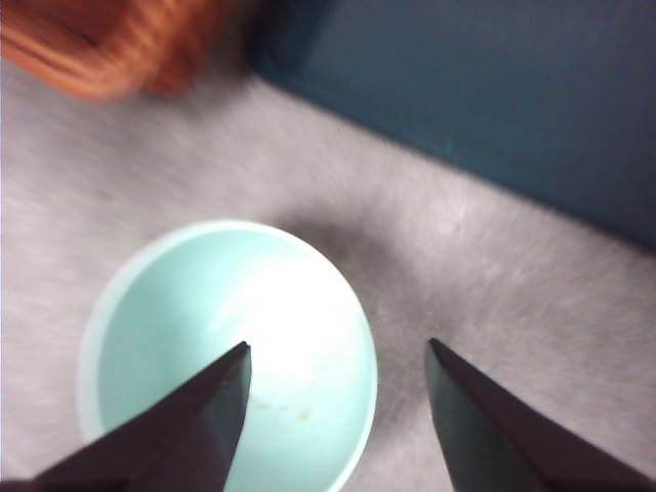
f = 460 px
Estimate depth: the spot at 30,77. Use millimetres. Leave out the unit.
293
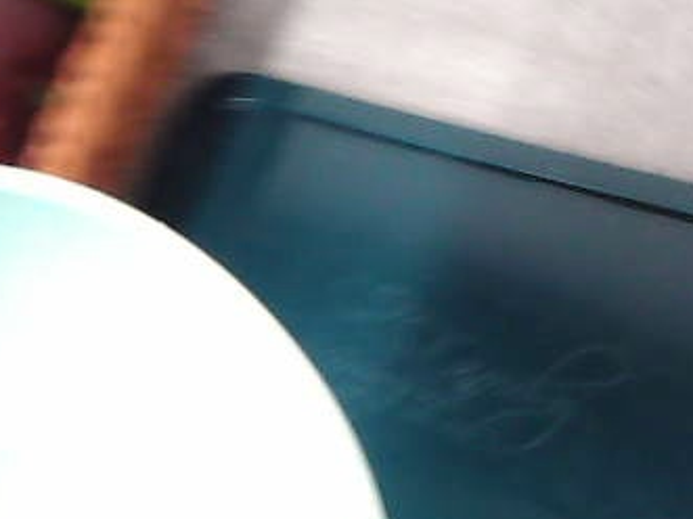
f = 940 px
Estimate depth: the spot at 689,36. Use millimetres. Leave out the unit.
310
